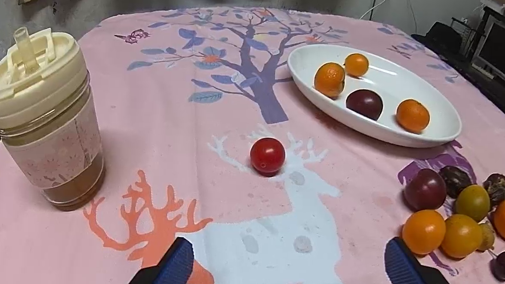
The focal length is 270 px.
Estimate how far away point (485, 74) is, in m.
1.045
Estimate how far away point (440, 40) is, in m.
1.123
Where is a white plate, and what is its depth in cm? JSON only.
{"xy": [392, 82], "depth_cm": 41.2}
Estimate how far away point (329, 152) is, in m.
0.259
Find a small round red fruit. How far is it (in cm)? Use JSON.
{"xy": [266, 151], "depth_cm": 21.8}
